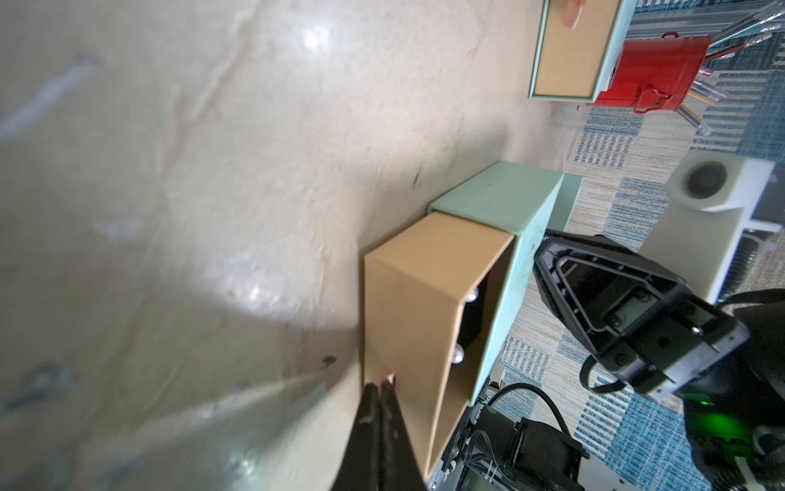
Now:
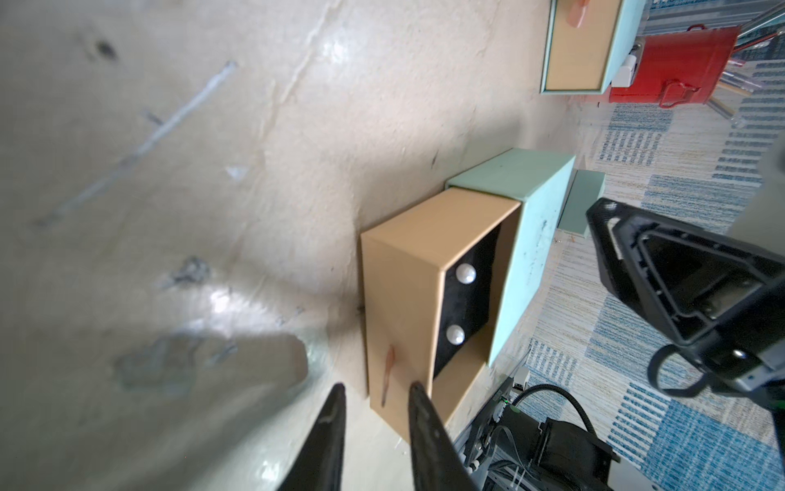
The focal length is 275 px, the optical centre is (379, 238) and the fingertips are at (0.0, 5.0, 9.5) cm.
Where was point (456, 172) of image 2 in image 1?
[440, 191]
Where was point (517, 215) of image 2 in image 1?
[512, 249]
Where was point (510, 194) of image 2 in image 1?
[503, 226]
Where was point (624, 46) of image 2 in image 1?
[616, 52]
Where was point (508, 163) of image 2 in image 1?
[496, 182]
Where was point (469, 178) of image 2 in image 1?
[455, 201]
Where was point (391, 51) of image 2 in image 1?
[363, 47]
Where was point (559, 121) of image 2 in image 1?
[544, 127]
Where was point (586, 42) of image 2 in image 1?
[580, 45]
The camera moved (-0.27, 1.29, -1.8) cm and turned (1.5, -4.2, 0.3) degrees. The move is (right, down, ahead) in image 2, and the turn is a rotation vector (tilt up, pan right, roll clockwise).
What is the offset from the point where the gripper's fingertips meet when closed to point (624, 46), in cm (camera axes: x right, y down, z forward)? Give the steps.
Same point in image 1: (616, 52)
Lens distortion: small
Corrected for the turn = (616, 52) rotated by (-1.5, 4.2, -0.3) degrees = (648, 49)
Disparity in x = 648 − 624 = 24 px
Pixels from centre = 648 − 379 = 269 px
Depth = (focal length × move right − pixels from centre × move ahead) / disparity = (275 × (-0.27) − 269 × (-1.8)) / 24 = (-74.25 − (-484.2)) / 24 = 409.95 / 24 = 17.1 cm
Right of the camera ≈ 15.3 cm
Down from the camera ≈ -11.2 cm
From the fingertips = (right, down, depth) − fingertips = (15.3, -11.2, 17.1) − (0.0, 5.0, 9.5) = (15.3, -16.2, 7.6) cm
If I closed now, would that point be between the fingertips? no
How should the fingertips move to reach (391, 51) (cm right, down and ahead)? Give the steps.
Same point in image 1: (363, 47)
Lens distortion: small
Corrected for the turn = (363, 47) rotated by (-1.5, 4.2, -0.3) degrees = (382, 58)
Disparity in x = 382 − 391 = -9 px, too small to triangulate
Depth by eye ≈ 7.9 cm
Right of the camera ≈ 0.3 cm
Down from the camera ≈ -5.0 cm
From the fingertips = (right, down, depth) − fingertips = (0.3, -5.0, 7.9) − (0.0, 5.0, 9.5) = (0.3, -10.0, -1.6) cm
If I closed now, would that point be between the fingertips? no
